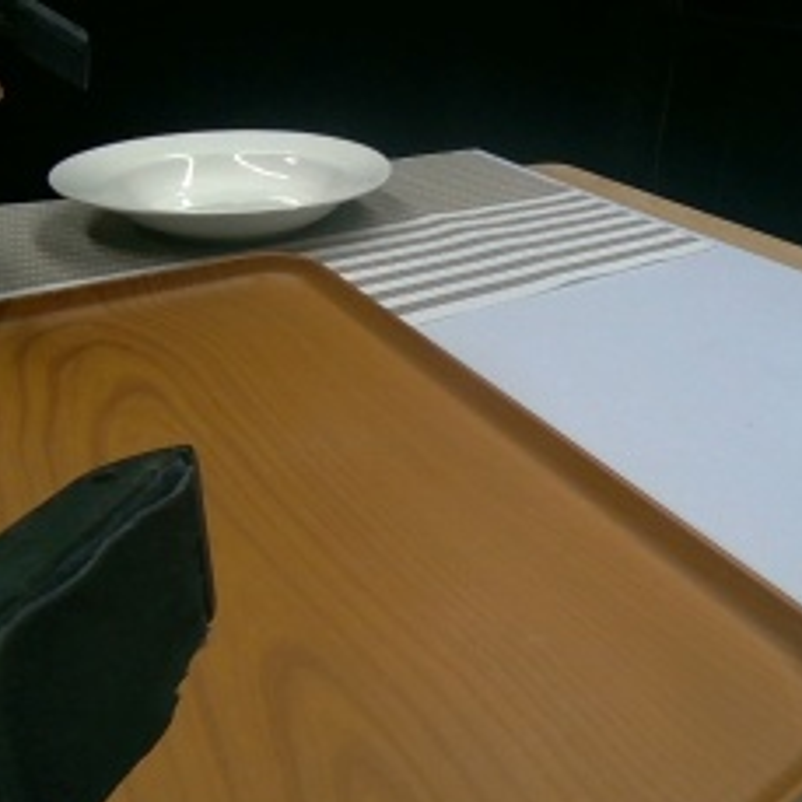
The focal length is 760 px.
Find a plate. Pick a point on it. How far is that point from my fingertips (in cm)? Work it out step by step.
Where the fingertips would meet: at (573, 464), depth ≈ 11.2 cm
Plate: at (218, 173), depth ≈ 56.1 cm
Ahead = object depth - fingertip depth = 56.1 - 11.2 = 44.9 cm
Right of the fingertips ≈ -22.7 cm
Down from the fingertips ≈ -18.9 cm
Total distance = √(ahead² + right² + down²) = √(44.9² + (-22.7)² + (-18.9)²) = 53.7 cm
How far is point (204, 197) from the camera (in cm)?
54.1
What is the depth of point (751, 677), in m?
0.209
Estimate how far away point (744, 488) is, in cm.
29.3
